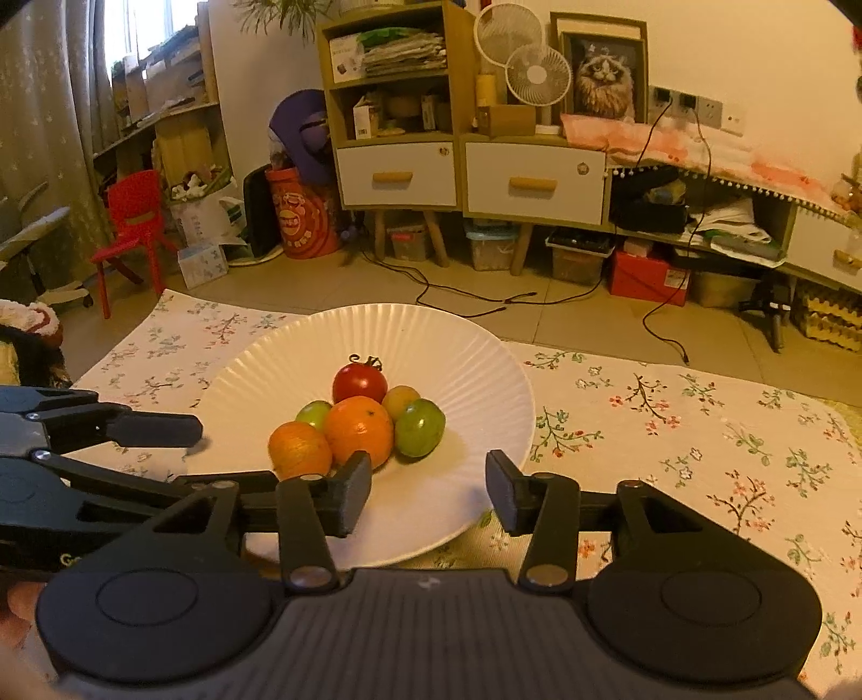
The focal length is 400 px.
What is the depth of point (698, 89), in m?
0.742
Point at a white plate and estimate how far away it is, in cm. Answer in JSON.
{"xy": [420, 504], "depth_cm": 19.4}
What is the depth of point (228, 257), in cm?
137.9
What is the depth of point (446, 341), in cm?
28.0
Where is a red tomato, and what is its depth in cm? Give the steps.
Position in the image: (357, 377)
Edges: (334, 379), (384, 378)
Apparent size = √((384 − 334)² + (379 − 378)²) = 50 px
Physical size ≈ 3.3 cm
Distance = focal length × physical size / apparent size = 400 × 3.3 / 50 = 26.4 cm
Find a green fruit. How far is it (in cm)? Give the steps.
Position in the image: (420, 426)
Edges: (401, 453), (436, 406)
Apparent size = √((436 − 401)² + (453 − 406)²) = 59 px
Physical size ≈ 3.3 cm
Distance = focal length × physical size / apparent size = 400 × 3.3 / 59 = 22.4 cm
